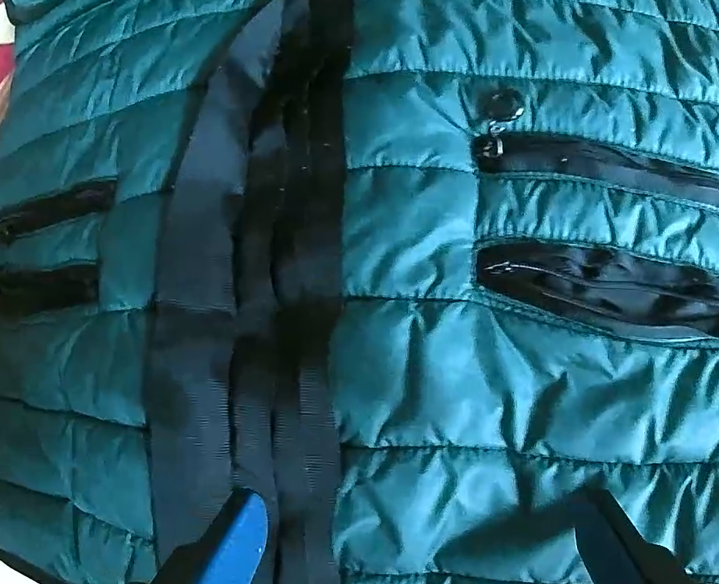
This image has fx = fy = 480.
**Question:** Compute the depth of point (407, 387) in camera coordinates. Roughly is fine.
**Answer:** 13 cm

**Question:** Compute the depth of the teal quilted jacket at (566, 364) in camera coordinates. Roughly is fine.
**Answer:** 12 cm

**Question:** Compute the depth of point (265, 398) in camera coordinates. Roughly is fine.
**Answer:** 14 cm

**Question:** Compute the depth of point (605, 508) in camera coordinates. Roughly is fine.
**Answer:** 8 cm

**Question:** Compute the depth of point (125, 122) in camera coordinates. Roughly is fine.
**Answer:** 19 cm

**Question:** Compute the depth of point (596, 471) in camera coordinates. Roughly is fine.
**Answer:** 12 cm

